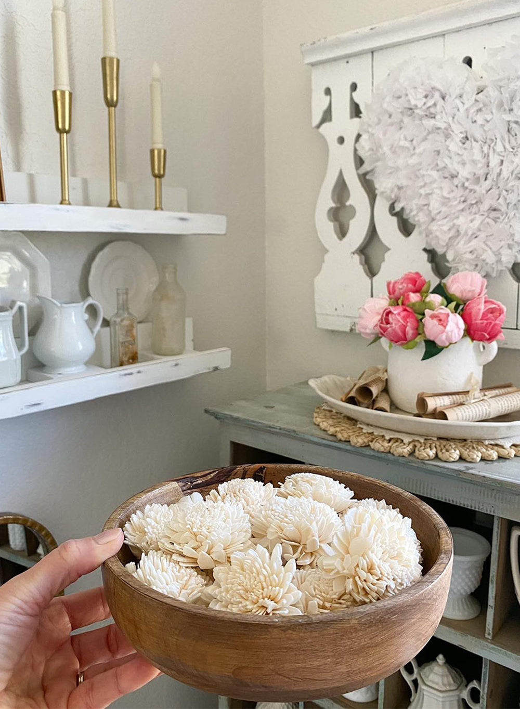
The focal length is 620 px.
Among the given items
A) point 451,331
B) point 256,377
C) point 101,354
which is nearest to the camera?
point 451,331

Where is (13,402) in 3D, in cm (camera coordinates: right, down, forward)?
(-41, 8, 103)

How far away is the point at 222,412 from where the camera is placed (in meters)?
1.33

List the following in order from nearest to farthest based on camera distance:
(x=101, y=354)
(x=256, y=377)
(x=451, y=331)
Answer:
(x=451, y=331) → (x=101, y=354) → (x=256, y=377)

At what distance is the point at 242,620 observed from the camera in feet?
1.41

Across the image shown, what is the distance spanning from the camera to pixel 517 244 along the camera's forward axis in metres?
1.23

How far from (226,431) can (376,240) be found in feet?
1.93

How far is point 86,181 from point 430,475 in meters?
0.87

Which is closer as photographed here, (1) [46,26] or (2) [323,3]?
(1) [46,26]

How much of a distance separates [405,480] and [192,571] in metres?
0.64

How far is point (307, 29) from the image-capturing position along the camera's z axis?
1.59 meters

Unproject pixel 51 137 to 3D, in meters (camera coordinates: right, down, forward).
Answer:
(-0.41, -0.43, 1.23)

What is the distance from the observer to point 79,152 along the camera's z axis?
1.28m

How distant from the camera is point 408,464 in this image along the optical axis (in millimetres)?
1044

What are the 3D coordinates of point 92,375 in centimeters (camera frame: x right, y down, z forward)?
(-31, 4, 116)

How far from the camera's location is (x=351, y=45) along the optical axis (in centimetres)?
144

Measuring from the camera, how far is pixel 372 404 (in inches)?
46.5

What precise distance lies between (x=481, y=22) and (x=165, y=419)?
1100mm

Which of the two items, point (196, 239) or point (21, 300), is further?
point (196, 239)

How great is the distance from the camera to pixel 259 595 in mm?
468

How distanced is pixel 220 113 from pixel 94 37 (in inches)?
15.7

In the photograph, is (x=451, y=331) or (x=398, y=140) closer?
(x=451, y=331)

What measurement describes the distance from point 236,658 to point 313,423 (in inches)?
32.3
